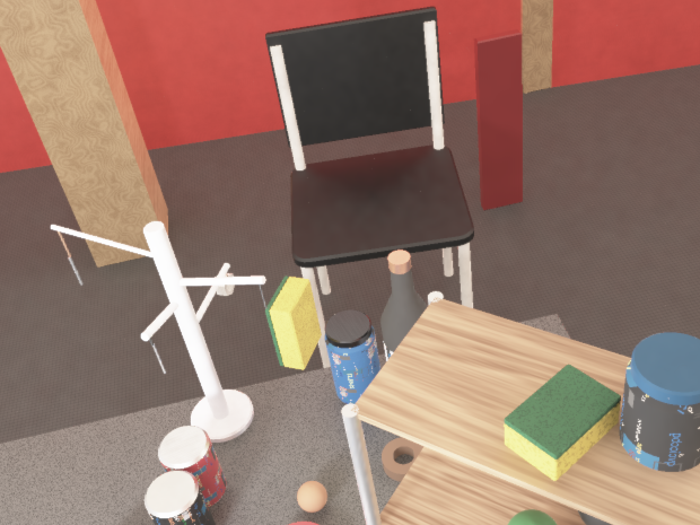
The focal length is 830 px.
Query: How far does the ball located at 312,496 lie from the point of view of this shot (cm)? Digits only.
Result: 114.7
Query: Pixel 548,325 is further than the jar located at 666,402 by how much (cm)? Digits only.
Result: 74.8
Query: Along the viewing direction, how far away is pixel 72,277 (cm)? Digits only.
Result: 277.8
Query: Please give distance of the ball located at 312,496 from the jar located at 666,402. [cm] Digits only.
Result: 62.8
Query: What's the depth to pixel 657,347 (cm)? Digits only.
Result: 66.6
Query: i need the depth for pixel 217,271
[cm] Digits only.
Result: 269.6
